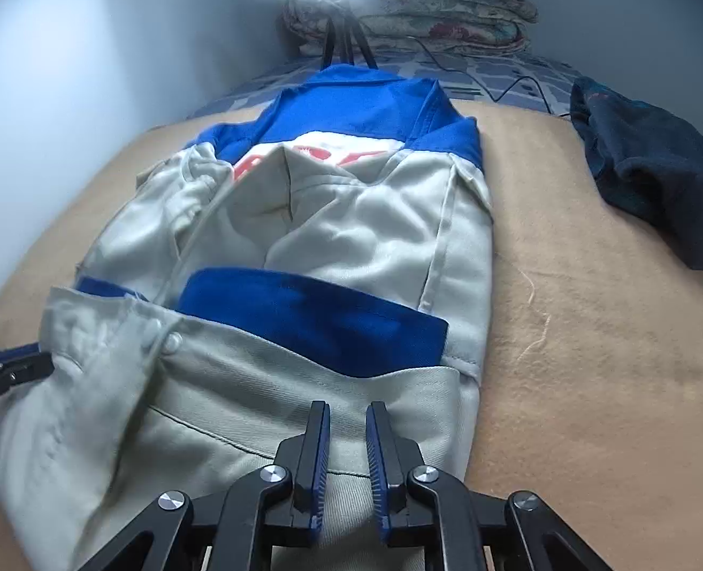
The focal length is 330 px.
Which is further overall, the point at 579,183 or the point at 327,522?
the point at 579,183

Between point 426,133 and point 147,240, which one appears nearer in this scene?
point 147,240

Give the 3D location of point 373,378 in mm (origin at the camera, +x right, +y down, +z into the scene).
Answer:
(8, 35, 121)

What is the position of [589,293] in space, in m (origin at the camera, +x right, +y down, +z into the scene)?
(0.146, 0.001, 0.162)

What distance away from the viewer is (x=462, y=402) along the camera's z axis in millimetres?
116

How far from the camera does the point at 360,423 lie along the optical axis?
0.360 feet

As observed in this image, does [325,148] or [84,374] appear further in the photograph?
[325,148]

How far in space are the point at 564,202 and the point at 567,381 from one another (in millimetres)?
163

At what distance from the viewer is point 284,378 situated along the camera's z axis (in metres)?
0.12

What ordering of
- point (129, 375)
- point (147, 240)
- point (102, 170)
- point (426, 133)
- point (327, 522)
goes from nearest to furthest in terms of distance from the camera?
point (327, 522)
point (129, 375)
point (147, 240)
point (426, 133)
point (102, 170)

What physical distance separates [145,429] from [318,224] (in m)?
0.14

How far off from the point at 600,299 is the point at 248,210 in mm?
227

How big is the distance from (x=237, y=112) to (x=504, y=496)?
0.55m

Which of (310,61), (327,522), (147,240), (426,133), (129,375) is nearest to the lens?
(327,522)

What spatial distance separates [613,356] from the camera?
13.3 centimetres

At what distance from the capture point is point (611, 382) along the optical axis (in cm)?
12.4

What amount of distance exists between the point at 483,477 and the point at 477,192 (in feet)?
0.53

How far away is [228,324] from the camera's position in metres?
0.13

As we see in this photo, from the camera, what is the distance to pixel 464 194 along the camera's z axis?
0.626ft

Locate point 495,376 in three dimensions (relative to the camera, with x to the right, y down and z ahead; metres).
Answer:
(0.068, 0.041, 0.139)

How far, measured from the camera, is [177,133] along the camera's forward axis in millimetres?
433

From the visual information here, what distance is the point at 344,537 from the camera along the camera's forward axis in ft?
0.26

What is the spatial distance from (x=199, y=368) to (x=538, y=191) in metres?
0.27
